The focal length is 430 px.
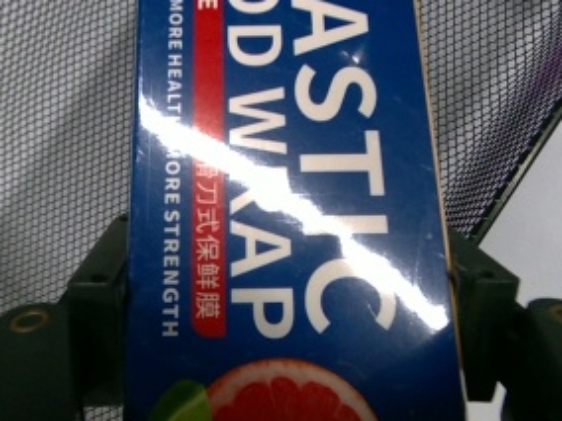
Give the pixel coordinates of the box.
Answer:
[293,147]

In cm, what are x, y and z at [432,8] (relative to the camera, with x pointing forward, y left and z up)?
(19.9, -6.7, 9.1)

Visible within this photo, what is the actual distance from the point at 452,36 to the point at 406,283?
0.163 m

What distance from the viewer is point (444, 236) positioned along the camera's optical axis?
0.252ft

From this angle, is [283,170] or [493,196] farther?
[493,196]

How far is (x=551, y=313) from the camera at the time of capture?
7.2cm

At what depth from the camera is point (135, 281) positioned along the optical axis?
0.070 metres

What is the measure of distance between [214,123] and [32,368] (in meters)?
0.048

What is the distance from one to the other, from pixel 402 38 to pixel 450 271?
0.044 m

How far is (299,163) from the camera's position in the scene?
0.076 metres

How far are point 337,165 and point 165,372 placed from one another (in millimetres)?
45

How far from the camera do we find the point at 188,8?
0.081 metres

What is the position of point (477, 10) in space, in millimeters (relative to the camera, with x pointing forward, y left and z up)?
(199, -87, 89)

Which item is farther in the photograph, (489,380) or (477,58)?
(477,58)

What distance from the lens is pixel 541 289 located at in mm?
195

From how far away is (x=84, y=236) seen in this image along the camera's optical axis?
0.194 m

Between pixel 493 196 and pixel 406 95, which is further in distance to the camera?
pixel 493 196

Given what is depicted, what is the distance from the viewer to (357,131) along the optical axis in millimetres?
79
